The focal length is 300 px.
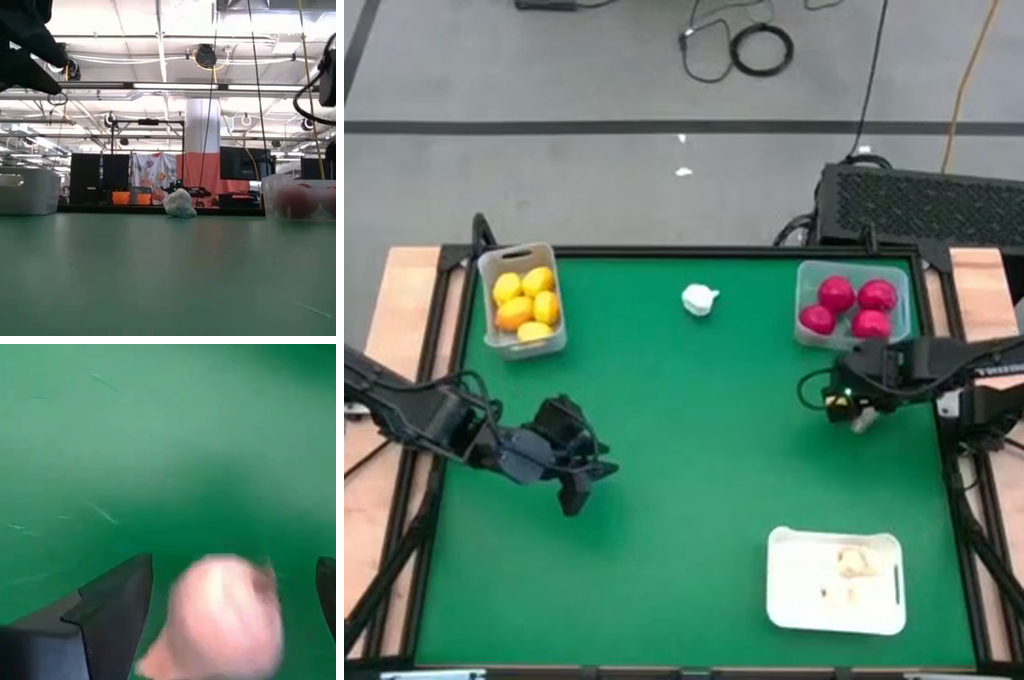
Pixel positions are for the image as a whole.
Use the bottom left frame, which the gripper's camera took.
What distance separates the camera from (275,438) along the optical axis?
11.6 centimetres

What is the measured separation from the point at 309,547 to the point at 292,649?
46mm

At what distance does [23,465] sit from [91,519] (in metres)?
0.035

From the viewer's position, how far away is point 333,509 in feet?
0.379

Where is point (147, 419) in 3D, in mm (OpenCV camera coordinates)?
(-8, -36, 122)

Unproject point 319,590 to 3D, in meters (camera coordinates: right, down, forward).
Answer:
(0.052, 0.027, 0.097)

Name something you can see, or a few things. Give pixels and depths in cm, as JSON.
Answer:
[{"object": "pale garlic bulb", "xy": [222, 623], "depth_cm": 9.8}]

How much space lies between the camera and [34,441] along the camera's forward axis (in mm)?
129

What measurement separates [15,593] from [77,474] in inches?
2.27

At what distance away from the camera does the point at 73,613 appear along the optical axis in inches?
2.58

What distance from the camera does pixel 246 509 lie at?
0.395ft

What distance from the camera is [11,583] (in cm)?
13.7

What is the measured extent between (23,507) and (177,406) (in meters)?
0.076

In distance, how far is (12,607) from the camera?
0.453 ft

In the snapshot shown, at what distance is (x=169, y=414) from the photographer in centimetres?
12.1
